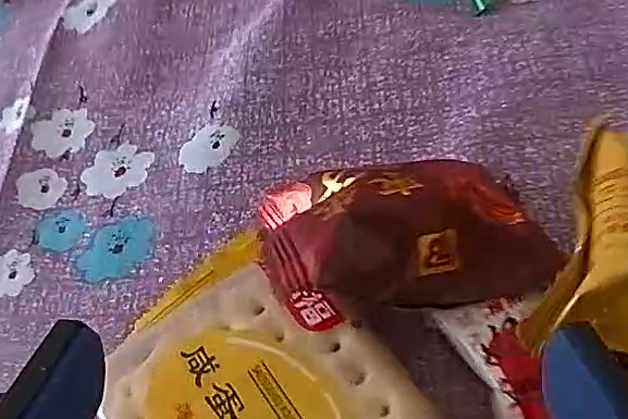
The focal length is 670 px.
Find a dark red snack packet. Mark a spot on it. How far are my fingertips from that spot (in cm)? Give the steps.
Where the fingertips would meet: at (327, 334), depth ≈ 12.9 cm
Dark red snack packet: at (416, 233), depth ≈ 14.2 cm
Ahead = object depth − fingertip depth = 14.2 − 12.9 = 1.3 cm
Right of the fingertips ≈ 1.9 cm
Down from the fingertips ≈ -1.9 cm
Straight-line distance = √(ahead² + right² + down²) = √(1.3² + 1.9² + (-1.9)²) = 3.0 cm
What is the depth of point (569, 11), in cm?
21.8
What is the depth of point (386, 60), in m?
0.22
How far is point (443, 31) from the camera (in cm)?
22.4
